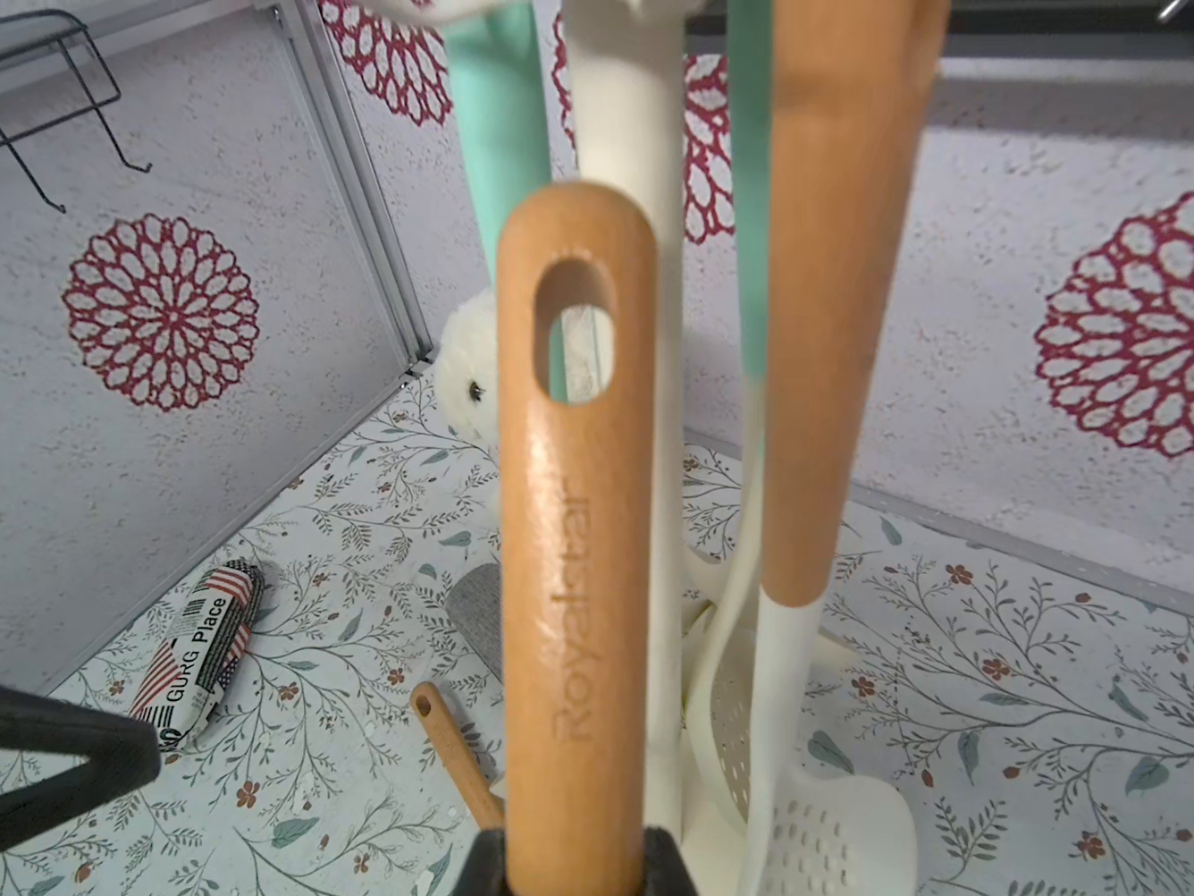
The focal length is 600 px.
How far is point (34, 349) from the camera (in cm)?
50.5
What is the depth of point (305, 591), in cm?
55.6
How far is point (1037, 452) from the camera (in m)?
0.46
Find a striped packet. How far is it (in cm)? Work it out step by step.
Location: (196, 661)
Endpoints: (168, 637), (233, 669)
Apparent span = √((233 - 168)² + (669 - 637)²) = 72 px
Physical span ≈ 5.6 cm
Depth = focal length × physical span / apparent span = 600 × 5.6 / 72 = 46.7 cm
